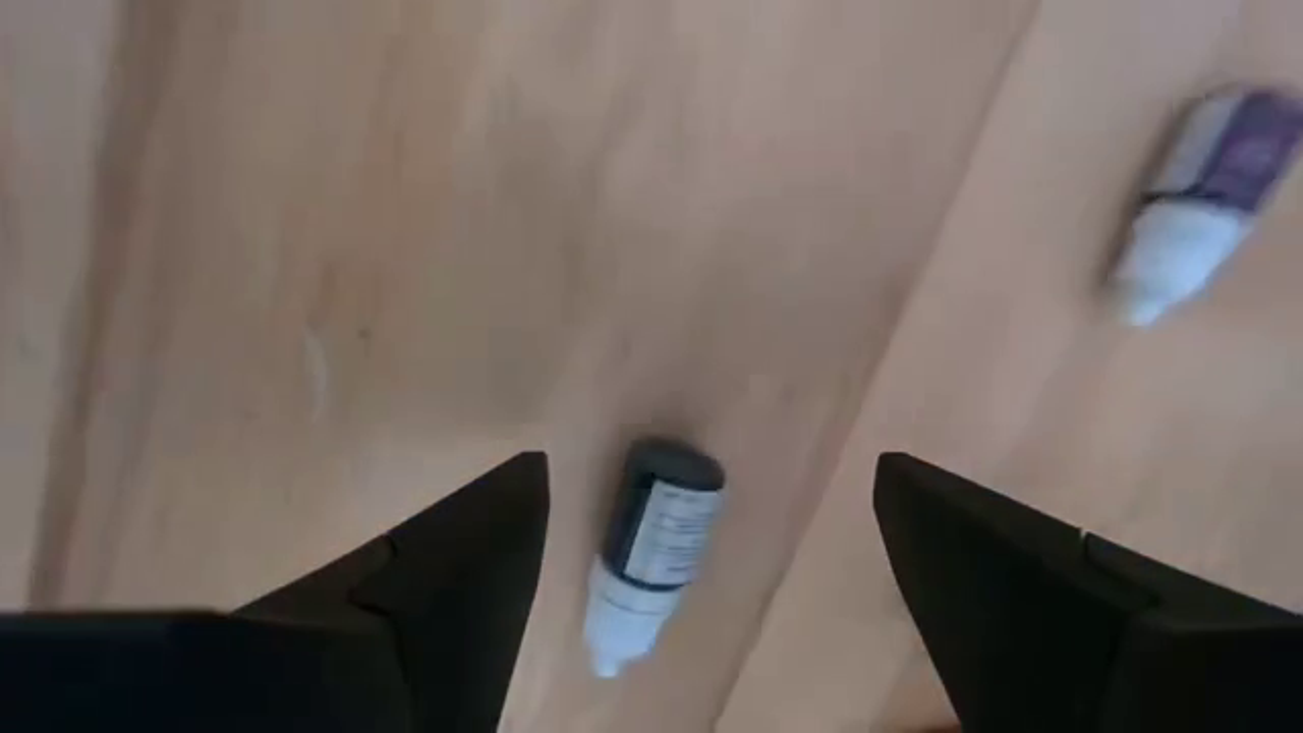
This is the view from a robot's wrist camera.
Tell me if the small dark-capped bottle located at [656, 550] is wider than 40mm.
No.
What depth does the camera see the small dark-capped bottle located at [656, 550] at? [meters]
I'd say 0.124m.
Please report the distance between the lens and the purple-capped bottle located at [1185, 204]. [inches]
The camera is 5.2in from the purple-capped bottle located at [1185, 204].
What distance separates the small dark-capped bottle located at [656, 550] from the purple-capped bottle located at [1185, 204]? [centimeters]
Just about 12.8cm.
